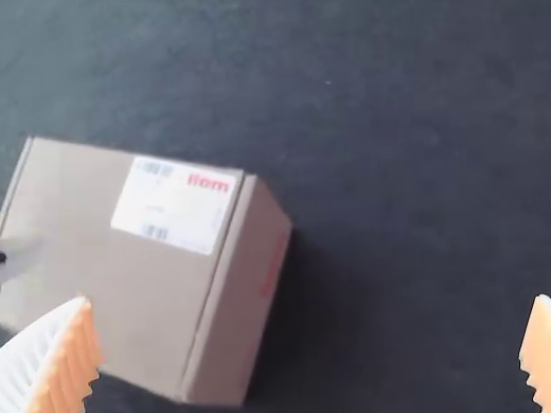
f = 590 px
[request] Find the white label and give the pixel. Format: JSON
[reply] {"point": [174, 203]}
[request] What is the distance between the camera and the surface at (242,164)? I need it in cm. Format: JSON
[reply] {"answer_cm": 42.2}
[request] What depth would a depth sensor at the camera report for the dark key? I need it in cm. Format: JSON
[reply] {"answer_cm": null}
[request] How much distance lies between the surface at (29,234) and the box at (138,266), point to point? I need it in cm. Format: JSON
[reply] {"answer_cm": 8.9}
